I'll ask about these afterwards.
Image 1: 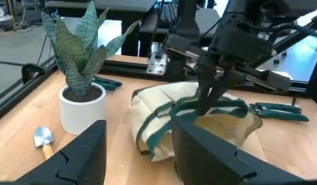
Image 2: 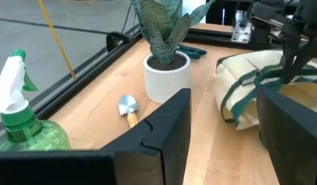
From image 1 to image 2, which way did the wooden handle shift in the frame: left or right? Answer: Right
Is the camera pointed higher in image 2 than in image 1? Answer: No
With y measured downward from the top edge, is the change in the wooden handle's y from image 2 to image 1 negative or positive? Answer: Positive
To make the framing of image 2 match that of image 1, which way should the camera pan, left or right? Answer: Right
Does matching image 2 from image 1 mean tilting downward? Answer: Yes
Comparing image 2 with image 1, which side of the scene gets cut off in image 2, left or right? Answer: Right
